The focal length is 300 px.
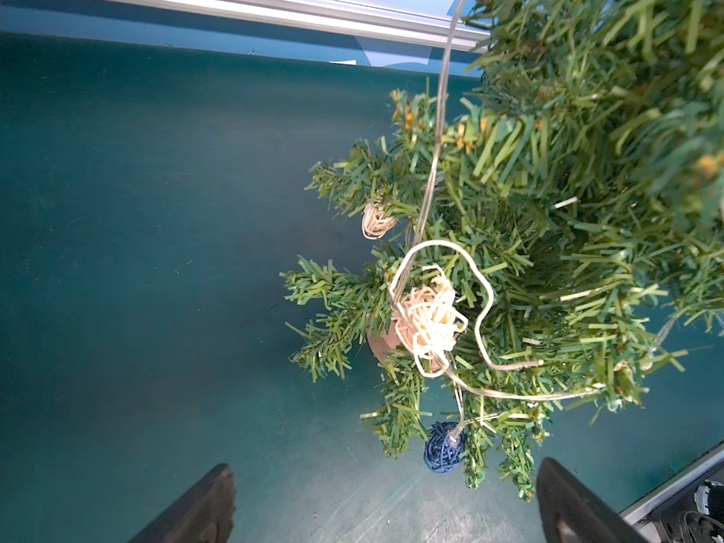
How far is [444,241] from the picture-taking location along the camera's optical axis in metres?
0.15

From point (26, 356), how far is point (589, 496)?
396mm

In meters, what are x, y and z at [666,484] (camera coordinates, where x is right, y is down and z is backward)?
(0.398, 0.259, -0.349)

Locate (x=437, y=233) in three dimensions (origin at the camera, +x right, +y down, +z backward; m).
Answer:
(0.037, -0.017, -0.147)

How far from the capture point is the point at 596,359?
119 millimetres

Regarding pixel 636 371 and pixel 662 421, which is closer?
pixel 636 371

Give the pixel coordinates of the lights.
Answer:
(425, 324)

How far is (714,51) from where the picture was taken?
0.287 feet

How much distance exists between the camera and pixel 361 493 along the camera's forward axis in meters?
0.28

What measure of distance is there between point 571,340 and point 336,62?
0.55 metres

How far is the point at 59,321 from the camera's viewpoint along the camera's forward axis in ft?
0.95

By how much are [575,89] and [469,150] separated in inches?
1.68

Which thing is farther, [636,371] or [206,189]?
[206,189]

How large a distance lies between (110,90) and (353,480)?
0.50m

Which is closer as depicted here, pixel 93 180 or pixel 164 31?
pixel 93 180

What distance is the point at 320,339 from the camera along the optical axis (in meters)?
0.21

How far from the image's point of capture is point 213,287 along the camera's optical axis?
12.98 inches

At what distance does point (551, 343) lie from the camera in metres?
0.13
